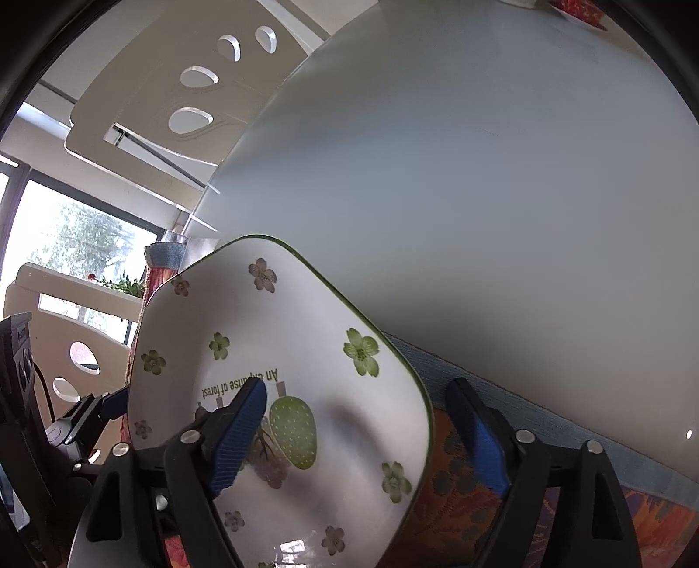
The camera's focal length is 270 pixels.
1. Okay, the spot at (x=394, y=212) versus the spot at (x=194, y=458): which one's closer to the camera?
The spot at (x=194, y=458).
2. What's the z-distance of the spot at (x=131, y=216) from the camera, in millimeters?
980 mm.
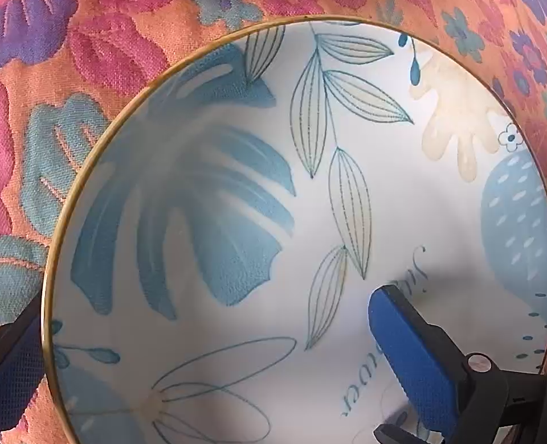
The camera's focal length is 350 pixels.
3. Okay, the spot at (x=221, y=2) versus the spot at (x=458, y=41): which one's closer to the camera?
The spot at (x=221, y=2).
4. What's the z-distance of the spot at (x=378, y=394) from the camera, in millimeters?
130 mm.
